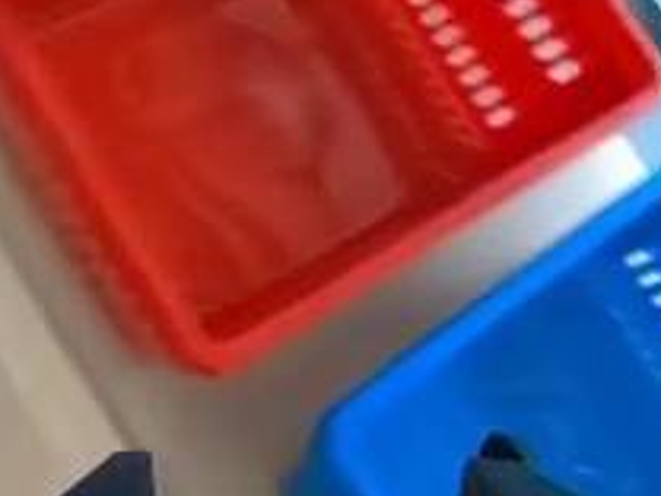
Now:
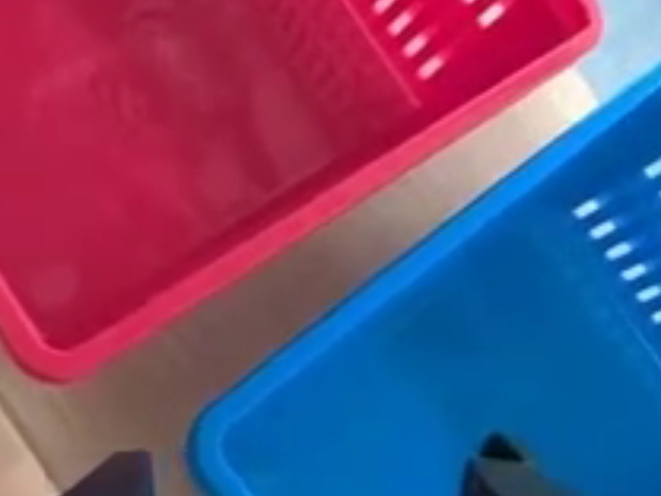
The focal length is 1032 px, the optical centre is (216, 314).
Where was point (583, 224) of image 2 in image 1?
[634, 273]
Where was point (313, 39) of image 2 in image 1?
[395, 90]
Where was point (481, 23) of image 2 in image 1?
[554, 79]
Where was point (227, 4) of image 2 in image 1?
[319, 54]
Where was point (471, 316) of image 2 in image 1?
[533, 350]
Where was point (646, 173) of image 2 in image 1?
out of view
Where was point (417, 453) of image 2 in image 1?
hidden
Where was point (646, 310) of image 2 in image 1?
out of view
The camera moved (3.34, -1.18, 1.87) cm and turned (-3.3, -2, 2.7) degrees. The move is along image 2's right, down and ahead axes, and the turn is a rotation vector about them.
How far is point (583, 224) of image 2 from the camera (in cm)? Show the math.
In image 1: (634, 273)
Lens distortion: small
Corrected for the turn = (634, 273) rotated by (3.3, 2, -2.7) degrees = (675, 191)
Parallax in x = 675 − 583 = 92 px
Pixels from centre = 675 − 216 = 459 px
Depth = (focal length × move right − pixels from centre × move ahead) / parallax = (1032 × 3.34 − 459 × 1.87) / 92 = (3446.88 − 858.33) / 92 = 2588.55 / 92 = 28.1 cm
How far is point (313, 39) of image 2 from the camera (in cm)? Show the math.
In image 1: (395, 90)
Lens distortion: small
Corrected for the turn = (395, 90) rotated by (3.3, 2, -2.7) degrees = (423, 16)
Parallax in x = 423 − 313 = 110 px
Pixels from centre = 423 − 216 = 207 px
Depth = (focal length × move right − pixels from centre × move ahead) / parallax = (1032 × 3.34 − 207 × 1.87) / 110 = (3446.88 − 387.09) / 110 = 3059.79 / 110 = 27.8 cm
